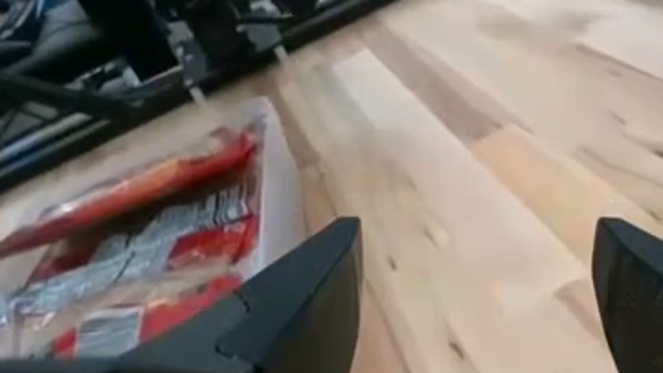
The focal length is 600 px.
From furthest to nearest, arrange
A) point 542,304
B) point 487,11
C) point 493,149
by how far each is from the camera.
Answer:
point 487,11, point 493,149, point 542,304

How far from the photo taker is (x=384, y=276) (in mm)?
315

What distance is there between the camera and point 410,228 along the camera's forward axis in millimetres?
337

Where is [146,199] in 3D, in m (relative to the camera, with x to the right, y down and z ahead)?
(-0.114, 0.007, 0.395)

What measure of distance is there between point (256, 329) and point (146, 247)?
311mm

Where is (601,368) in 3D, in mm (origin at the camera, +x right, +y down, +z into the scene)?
(106, 72, 225)

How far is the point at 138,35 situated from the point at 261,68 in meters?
0.510

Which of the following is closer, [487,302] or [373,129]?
[487,302]

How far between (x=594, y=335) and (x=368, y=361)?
0.332 ft

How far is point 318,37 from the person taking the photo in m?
0.676

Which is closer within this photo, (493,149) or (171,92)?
(493,149)

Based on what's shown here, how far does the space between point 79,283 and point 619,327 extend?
329 millimetres

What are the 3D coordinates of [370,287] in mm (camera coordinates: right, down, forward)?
(21, 52, 314)

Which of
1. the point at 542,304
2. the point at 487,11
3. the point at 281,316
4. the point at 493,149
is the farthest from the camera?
the point at 487,11

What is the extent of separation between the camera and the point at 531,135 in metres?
0.360

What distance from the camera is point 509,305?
26.8 centimetres

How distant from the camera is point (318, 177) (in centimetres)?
42.3

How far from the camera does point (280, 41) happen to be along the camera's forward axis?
669 mm

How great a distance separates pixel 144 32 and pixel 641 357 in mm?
1097

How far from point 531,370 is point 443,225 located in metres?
0.107

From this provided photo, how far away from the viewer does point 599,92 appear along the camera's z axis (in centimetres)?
36.7

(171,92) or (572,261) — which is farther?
(171,92)

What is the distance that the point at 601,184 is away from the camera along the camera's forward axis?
30.2cm
